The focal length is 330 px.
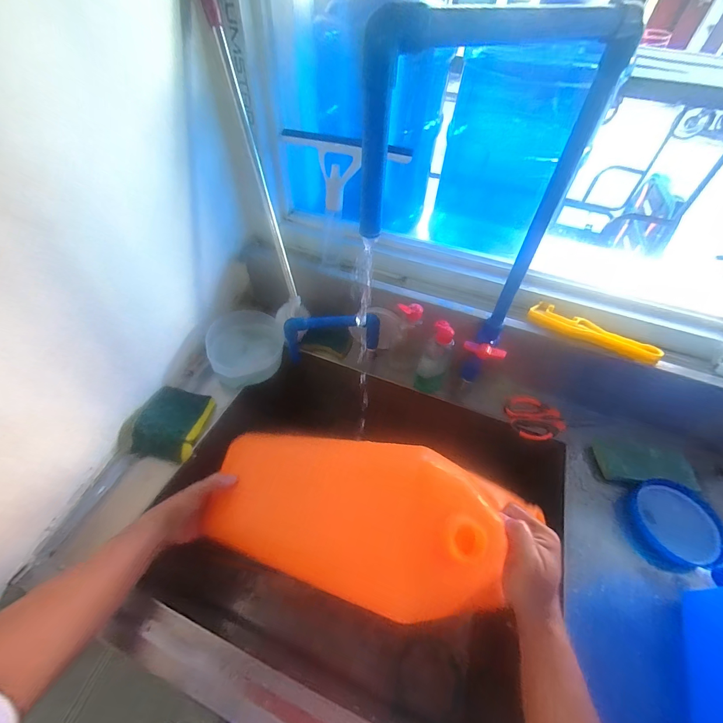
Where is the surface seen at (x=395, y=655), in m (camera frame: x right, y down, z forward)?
(0.073, 0.628, 0.714)

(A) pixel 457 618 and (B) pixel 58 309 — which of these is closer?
(B) pixel 58 309

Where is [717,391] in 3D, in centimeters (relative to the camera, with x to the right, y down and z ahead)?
(61.6, 5.2, 57.9)

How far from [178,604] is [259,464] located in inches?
18.73

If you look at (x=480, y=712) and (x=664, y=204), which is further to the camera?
(x=664, y=204)

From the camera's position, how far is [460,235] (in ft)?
2.609

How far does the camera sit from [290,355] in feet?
2.224

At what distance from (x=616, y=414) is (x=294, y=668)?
882mm

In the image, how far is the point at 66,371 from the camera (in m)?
0.444

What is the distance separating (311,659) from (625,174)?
2.878 meters

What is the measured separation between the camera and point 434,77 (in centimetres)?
59.4

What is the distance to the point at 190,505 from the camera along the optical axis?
0.473 m

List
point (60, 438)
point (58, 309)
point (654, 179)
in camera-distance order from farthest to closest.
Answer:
point (654, 179) > point (60, 438) > point (58, 309)

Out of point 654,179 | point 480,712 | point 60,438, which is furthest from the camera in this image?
point 654,179

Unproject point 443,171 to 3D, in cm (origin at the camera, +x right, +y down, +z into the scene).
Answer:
(17.7, -41.0, 72.3)

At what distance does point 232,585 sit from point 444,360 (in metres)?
0.679

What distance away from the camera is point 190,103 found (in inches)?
19.70

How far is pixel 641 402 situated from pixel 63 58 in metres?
1.017

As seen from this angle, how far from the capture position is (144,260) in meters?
0.518

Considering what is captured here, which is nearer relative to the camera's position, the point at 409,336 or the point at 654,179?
the point at 409,336

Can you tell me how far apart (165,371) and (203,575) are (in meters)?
0.458

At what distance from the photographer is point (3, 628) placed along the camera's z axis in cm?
29.9

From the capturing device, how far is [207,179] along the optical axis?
0.576m
